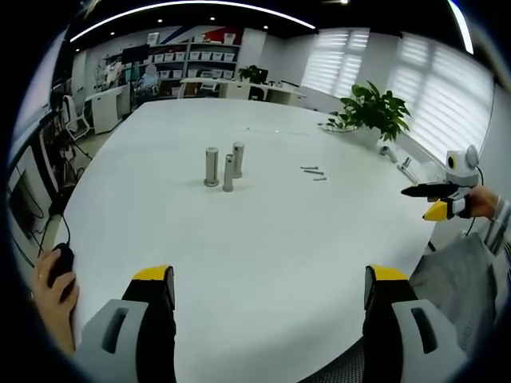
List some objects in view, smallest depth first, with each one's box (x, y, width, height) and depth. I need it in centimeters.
- silver metal cylinder: [223, 154, 12, 38]; 27.2 cm
- silver metal cylinder: [233, 142, 11, 37]; 27.3 cm
- silver metal cylinder: [204, 148, 15, 40]; 27.5 cm
- green potted plant: [326, 81, 84, 65]; 66.3 cm
- white storage bin: [160, 70, 10, 9]; 306.7 cm

